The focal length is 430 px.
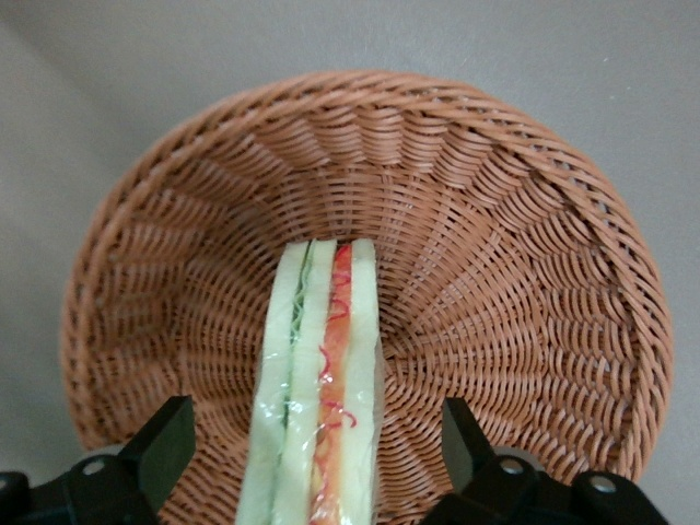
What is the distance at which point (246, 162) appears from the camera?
0.659 feet

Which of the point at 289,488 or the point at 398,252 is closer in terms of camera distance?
the point at 289,488

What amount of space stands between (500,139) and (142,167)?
153mm

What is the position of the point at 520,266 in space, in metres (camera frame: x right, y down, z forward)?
(0.091, -0.001, 0.230)

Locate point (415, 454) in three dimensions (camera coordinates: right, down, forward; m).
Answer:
(0.038, 0.114, 0.259)

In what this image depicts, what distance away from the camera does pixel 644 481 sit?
0.274 metres

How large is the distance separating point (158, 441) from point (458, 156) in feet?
0.539

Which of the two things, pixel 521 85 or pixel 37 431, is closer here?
pixel 521 85

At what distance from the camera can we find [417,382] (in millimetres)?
248

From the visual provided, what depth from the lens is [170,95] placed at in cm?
22.6

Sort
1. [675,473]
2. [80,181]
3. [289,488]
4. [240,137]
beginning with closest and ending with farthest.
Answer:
[289,488] < [240,137] < [80,181] < [675,473]

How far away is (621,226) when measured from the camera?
181 millimetres

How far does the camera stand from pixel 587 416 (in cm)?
22.5

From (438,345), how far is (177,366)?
0.506ft

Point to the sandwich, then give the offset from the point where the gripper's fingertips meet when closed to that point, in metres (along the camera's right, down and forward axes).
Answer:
(318, 395), offset (-0.002, 0.000, 0.011)

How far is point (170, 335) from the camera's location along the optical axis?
248mm

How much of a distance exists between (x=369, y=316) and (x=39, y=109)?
0.212 m

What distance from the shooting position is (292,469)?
0.161m
